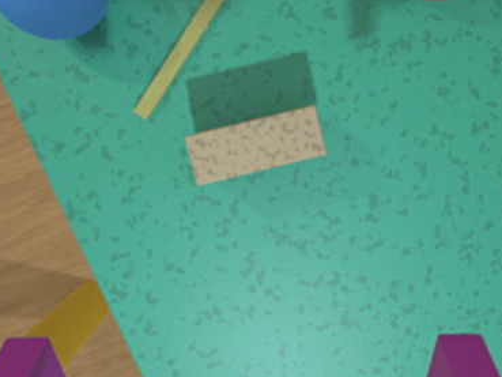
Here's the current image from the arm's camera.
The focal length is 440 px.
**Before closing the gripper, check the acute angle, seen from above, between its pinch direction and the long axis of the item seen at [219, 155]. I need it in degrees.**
13

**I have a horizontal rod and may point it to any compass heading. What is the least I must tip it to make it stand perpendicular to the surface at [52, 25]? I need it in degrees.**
25

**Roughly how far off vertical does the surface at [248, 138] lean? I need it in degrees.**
90

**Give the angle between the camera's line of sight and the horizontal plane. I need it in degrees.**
82

